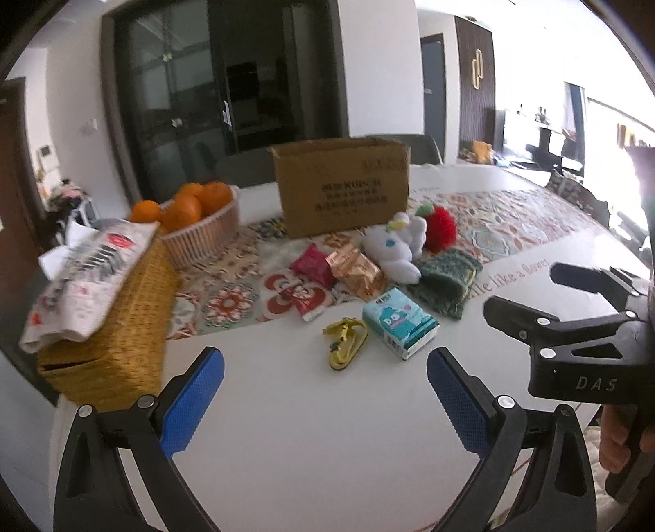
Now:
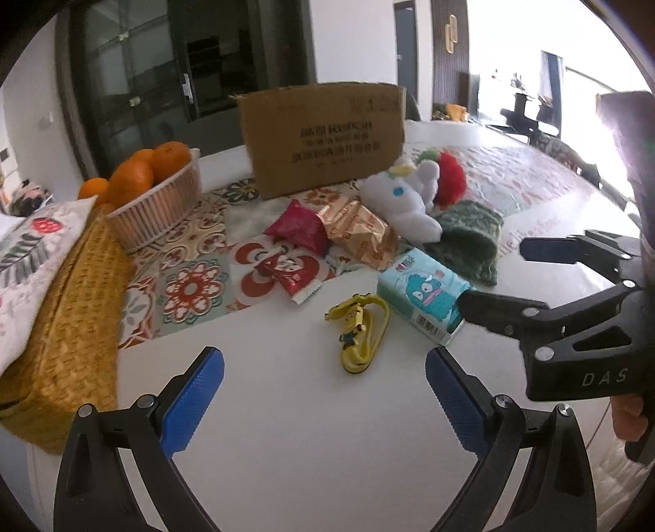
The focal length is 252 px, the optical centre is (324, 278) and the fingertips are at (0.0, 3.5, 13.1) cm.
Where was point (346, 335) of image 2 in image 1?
[333, 343]
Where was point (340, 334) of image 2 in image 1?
[330, 343]
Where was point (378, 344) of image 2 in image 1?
[356, 353]
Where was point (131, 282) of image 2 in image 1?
[179, 292]
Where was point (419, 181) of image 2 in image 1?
[409, 234]
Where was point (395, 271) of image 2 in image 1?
[375, 303]
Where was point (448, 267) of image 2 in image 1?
[419, 303]
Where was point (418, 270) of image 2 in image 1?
[392, 304]
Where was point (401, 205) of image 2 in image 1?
[392, 254]
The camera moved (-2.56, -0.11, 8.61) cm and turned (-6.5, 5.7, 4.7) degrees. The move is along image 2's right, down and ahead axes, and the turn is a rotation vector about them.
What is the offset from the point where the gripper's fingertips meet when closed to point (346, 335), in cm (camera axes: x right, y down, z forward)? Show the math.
Same point in image 1: (333, 343)
Lens distortion: small
Without the rotation = (333, 343) rotated by (6.5, -5.7, -4.7) degrees = (312, 313)
Disparity in x = 312 - 346 = -34 px
Pixels from centre = 312 - 324 = -12 px
Depth = (focal length · move right - pixels from centre · move ahead) / disparity = (252 · (-2.56) - (-12) · 8.61) / (-34) = (-645.12 - (-103.32)) / (-34) = -541.8 / (-34) = 15.9 cm
Right of the camera = (x - centre x) · depth / focal length = (346 - 324) · 15.9 / 252 = 1.4 cm
Down from the camera = (y - centre y) · depth / focal length = (335 - 278) · 15.9 / 252 = 3.6 cm
From the fingertips = (right, down, depth) - fingertips = (1.4, 3.6, 15.9) - (0.0, 3.5, 13.1) = (1.4, 0.1, 2.8) cm
Would closing now pinch that exact spot? no
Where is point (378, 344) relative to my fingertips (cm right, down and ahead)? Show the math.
Same point in image 1: (356, 353)
Lens distortion: small
Without the rotation = (356, 353) rotated by (6.5, -5.7, -4.7) degrees = (335, 321)
Disparity in x = 335 - 378 = -43 px
Pixels from centre = 335 - 324 = 11 px
Depth = (focal length · move right - pixels from centre · move ahead) / disparity = (252 · (-2.56) - 11 · 8.61) / (-43) = (-645.12 - 94.71) / (-43) = -739.83 / (-43) = 17.2 cm
Right of the camera ≈ 3.9 cm
Down from the camera ≈ 4.7 cm
From the fingertips = (right, down, depth) - fingertips = (3.9, 4.7, 17.2) - (0.0, 3.5, 13.1) = (3.9, 1.2, 4.1) cm
Would closing now pinch that exact spot? no
